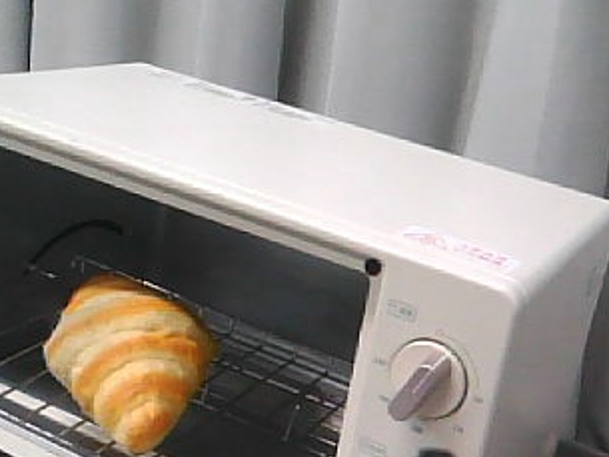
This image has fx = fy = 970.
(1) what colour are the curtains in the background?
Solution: Grey
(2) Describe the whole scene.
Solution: A white toaster oven with its front open sits in front of grey curtains. A croissant-like bread roll is on the wire rack inside, toward the left. A dial and some small printed markings are on the right side of the oven's front.
(3) So how far away from us is the oven at [506, 286] in this picture? A rough figure will do.
Solution: 0.41 m
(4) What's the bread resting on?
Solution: The bread is on the wire rack inside the toaster oven.
